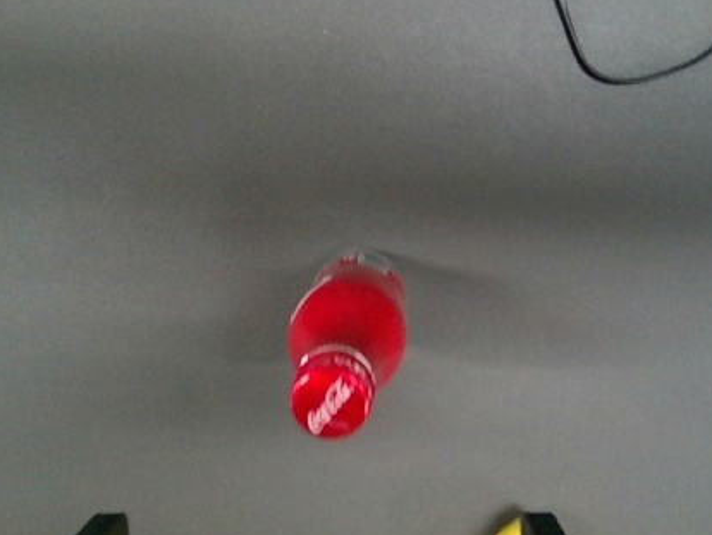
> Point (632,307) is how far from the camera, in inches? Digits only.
15
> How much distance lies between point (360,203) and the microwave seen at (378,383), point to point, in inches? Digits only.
microwave not visible
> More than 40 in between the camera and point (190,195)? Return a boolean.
false
